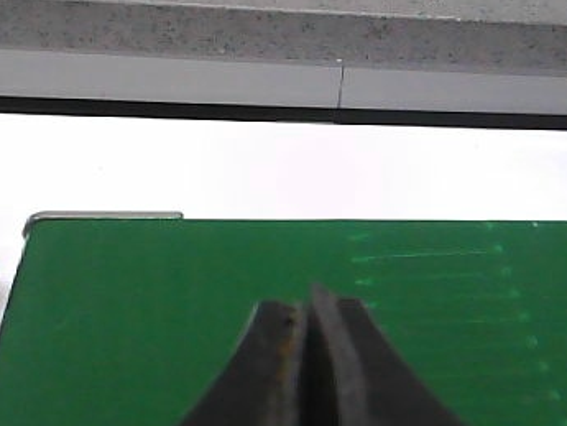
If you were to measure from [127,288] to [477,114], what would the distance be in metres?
0.345

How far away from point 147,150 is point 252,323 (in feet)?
1.576

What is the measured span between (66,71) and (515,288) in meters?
0.360

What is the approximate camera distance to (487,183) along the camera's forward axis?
1.873ft

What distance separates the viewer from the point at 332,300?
0.387 ft

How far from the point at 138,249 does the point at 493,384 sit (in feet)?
0.593

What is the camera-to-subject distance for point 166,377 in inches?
13.76

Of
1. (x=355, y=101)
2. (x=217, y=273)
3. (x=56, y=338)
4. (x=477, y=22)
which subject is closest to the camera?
(x=56, y=338)

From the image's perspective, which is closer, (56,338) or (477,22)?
(56,338)

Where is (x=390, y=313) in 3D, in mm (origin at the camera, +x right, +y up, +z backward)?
(51, -47, -383)

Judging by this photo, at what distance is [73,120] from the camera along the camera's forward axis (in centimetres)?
59.9

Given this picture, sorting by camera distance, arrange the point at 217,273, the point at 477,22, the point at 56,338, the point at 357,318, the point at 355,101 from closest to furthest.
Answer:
the point at 357,318 → the point at 56,338 → the point at 217,273 → the point at 477,22 → the point at 355,101

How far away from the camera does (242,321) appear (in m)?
0.376

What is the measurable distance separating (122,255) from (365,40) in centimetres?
25.6

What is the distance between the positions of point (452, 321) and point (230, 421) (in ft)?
1.030

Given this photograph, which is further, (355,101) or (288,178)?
(355,101)

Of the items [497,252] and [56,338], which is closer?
[56,338]

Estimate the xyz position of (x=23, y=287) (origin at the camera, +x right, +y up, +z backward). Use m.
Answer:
(-0.121, -0.034, -0.384)

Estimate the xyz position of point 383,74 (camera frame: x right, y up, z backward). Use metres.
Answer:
(0.075, 0.103, -0.593)

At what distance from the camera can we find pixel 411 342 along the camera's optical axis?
372 mm

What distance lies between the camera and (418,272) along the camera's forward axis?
0.404 meters

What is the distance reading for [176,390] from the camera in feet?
1.132

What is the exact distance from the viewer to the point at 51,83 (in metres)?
0.596
